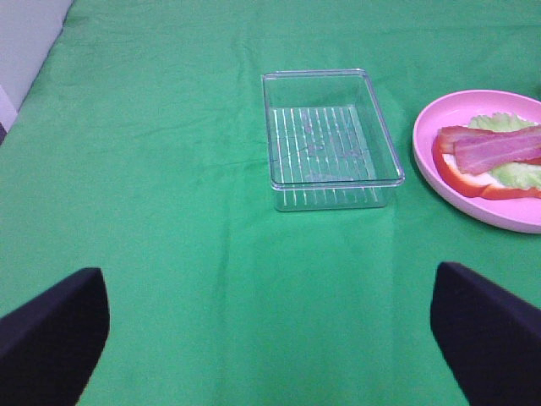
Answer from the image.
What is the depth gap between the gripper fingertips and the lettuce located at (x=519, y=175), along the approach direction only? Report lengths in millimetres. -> 315
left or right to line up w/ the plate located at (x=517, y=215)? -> right
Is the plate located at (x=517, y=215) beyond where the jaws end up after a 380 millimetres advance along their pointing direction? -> No.
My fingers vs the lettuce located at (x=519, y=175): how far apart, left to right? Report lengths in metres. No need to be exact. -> 0.27 to the right
